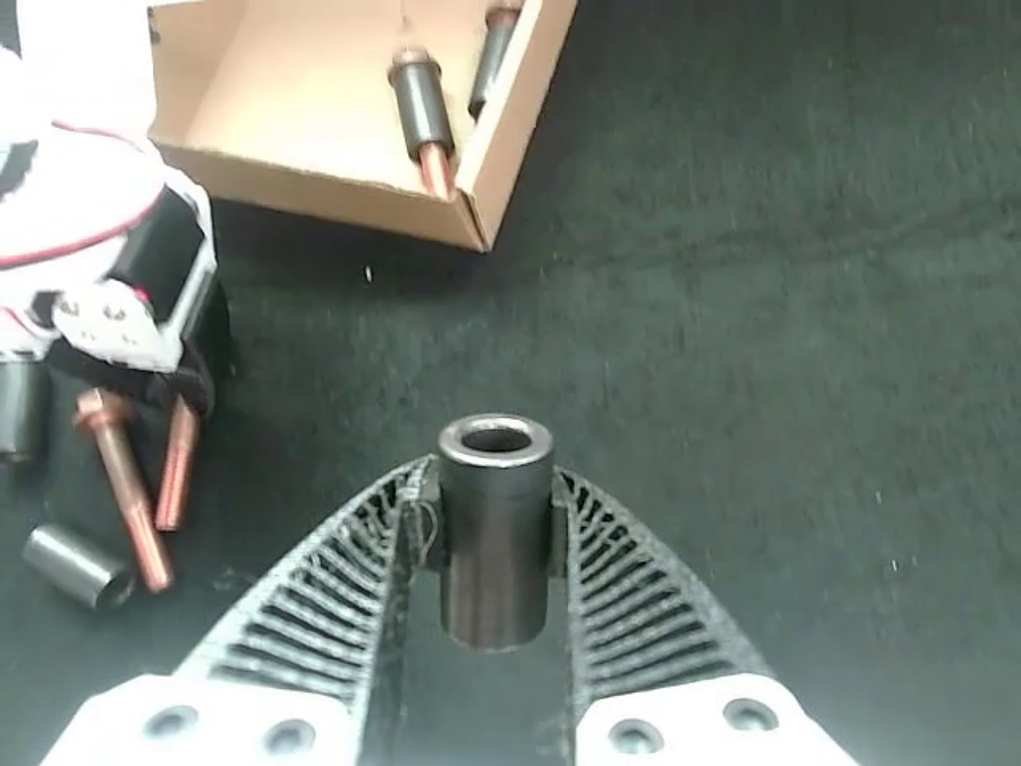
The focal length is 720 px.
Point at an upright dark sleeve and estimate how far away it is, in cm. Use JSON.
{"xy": [493, 527], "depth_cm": 12.1}
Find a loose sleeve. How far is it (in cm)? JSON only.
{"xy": [74, 567], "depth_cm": 24.3}
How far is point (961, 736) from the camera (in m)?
0.196
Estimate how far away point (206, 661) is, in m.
0.083
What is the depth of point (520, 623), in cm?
12.8
